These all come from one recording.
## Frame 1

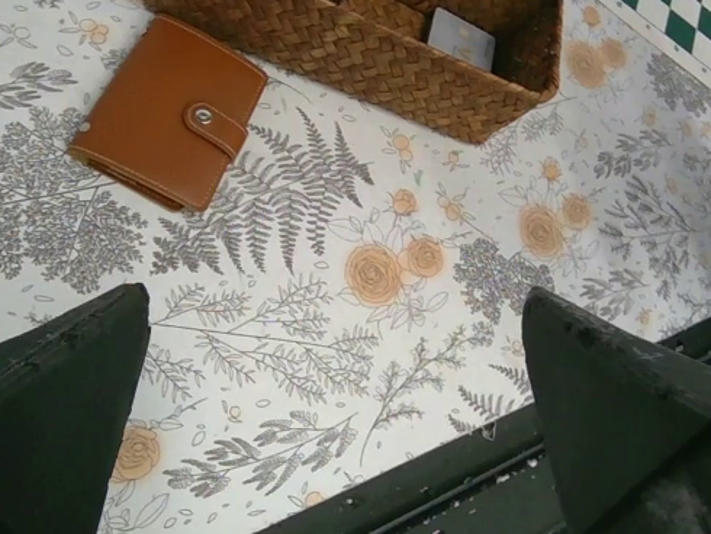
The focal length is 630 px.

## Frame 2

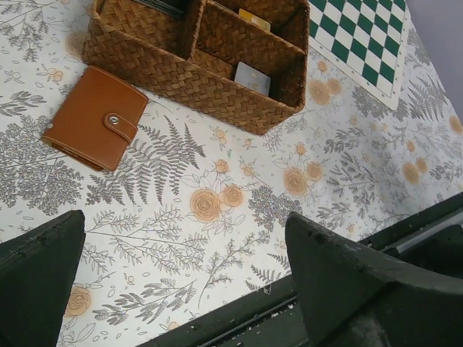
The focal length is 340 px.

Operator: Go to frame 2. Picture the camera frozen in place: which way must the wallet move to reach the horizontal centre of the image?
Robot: right
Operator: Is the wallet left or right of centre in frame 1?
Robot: left
